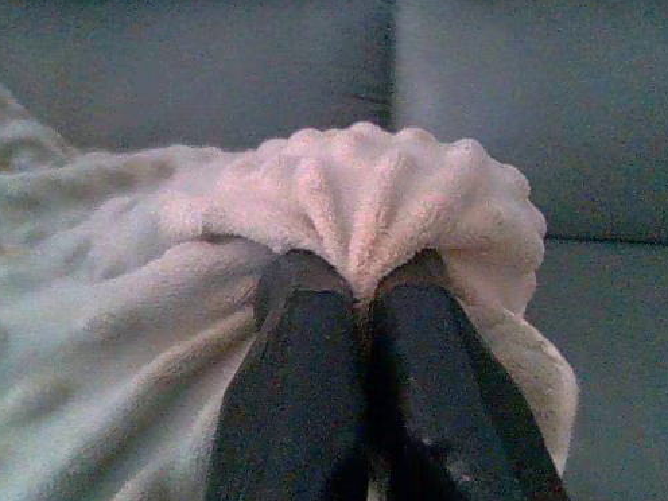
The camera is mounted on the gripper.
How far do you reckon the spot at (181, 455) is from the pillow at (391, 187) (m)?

Approximately 0.058 m.

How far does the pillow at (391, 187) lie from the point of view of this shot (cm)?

Approximately 9.8 cm.

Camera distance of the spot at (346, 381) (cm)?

Approximately 6.4 cm.

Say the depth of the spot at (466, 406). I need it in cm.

Approximately 6.3 cm.

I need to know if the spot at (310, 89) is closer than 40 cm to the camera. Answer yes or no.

No.

